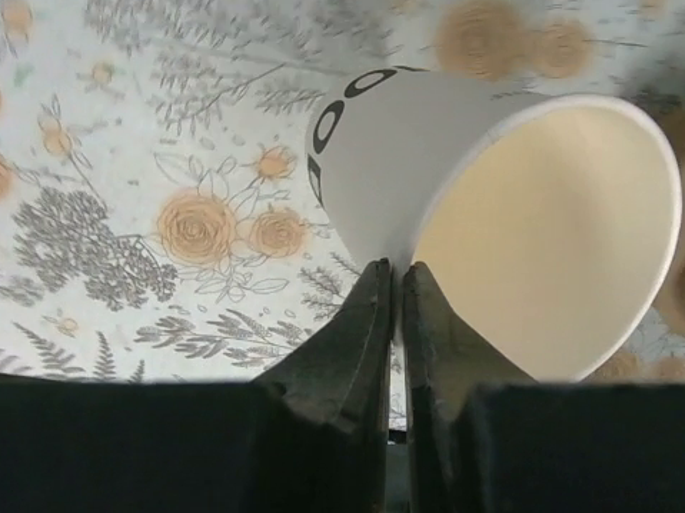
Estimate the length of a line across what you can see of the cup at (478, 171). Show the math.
Physical size ≈ 12.1 cm
Endpoints: (344, 81), (656, 290)
Apparent size = √((656 - 344)² + (290 - 81)²) = 376 px
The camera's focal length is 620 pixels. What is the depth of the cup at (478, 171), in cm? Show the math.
Distance = focal length · physical size / apparent size = 620 · 12.1 / 376 = 20.0 cm
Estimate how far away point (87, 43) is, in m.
0.285
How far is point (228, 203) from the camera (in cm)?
31.9
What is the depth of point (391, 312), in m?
0.119
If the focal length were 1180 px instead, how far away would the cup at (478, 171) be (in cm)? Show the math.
Distance = focal length · physical size / apparent size = 1180 · 12.1 / 376 = 38.0 cm
